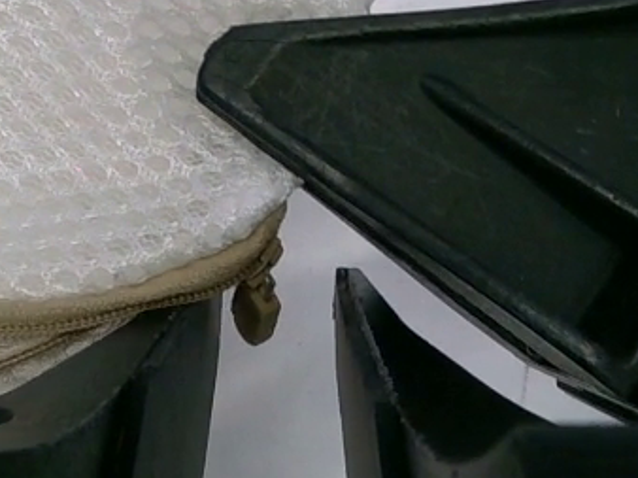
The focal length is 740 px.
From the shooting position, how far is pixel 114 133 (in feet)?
0.351

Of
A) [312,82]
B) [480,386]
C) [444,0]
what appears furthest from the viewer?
[444,0]

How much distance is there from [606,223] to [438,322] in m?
0.250

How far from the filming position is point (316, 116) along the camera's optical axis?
0.111m

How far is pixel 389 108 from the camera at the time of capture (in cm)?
11.3

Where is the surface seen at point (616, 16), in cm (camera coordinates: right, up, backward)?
(4.7, 3.5, -11.5)

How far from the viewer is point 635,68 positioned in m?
0.118

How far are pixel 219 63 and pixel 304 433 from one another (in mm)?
228

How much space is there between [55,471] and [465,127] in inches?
3.20

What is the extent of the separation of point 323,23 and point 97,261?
0.162 feet

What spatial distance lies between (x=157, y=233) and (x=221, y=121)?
0.020 m

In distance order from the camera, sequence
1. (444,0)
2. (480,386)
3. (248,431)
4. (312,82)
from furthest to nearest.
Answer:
(444,0)
(248,431)
(312,82)
(480,386)

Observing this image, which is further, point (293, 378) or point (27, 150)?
point (293, 378)

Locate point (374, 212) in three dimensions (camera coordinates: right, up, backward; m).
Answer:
(0.008, 0.004, -0.112)

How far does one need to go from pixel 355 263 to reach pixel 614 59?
229mm

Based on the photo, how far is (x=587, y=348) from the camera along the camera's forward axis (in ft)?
0.351

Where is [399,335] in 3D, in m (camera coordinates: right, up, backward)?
(0.011, -0.013, -0.105)

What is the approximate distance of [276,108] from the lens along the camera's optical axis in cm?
11.0

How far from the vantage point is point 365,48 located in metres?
0.113

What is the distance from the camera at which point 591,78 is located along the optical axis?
117 mm

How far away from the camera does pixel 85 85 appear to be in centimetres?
10.5

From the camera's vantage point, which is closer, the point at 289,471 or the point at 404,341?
the point at 404,341

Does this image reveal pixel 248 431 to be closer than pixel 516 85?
No
